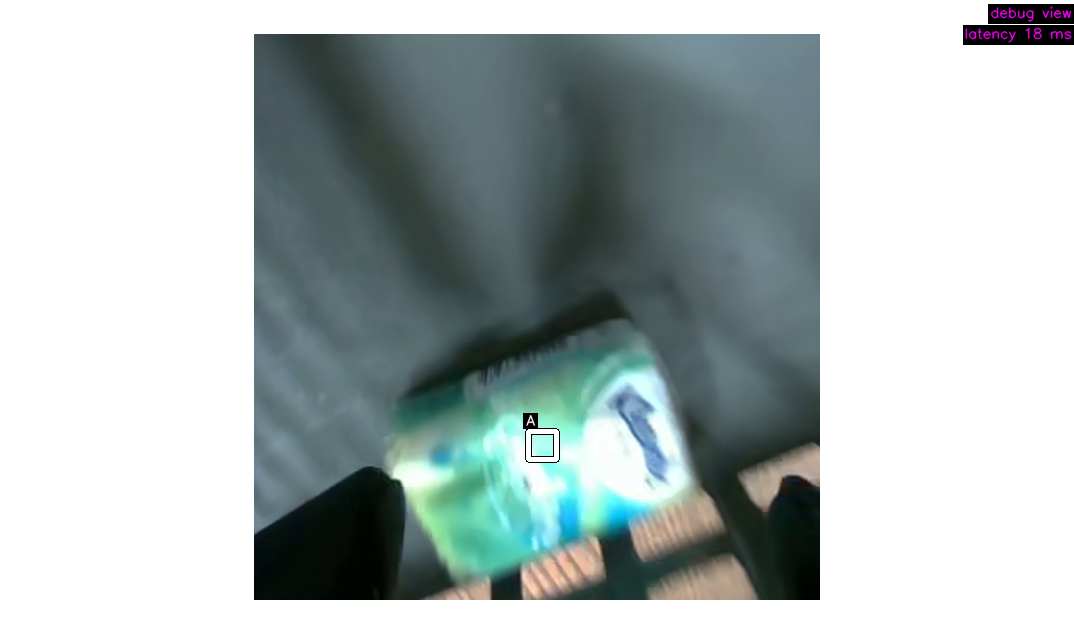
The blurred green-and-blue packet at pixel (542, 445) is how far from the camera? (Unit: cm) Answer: 12.3 cm
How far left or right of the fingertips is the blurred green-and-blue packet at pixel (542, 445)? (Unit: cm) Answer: left 0.9 cm
